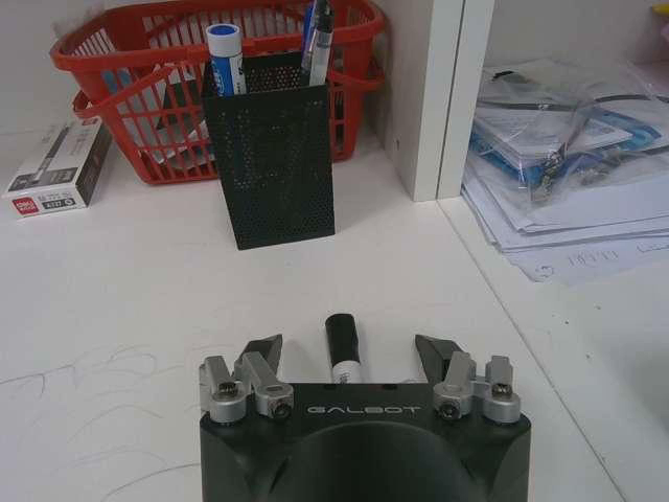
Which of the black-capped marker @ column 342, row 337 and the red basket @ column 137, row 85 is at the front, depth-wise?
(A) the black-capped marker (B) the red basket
A
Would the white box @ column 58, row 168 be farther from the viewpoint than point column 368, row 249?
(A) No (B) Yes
B
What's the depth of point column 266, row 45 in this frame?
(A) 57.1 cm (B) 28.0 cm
B
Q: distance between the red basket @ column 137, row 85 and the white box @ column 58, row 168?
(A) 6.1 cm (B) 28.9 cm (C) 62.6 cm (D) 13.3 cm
D
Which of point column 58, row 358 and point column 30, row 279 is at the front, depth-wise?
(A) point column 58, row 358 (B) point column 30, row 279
A
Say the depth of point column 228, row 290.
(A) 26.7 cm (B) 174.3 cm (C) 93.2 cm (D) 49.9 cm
A
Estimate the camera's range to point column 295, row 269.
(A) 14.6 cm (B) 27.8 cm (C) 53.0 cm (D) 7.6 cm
B
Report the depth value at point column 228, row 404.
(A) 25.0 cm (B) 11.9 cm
B
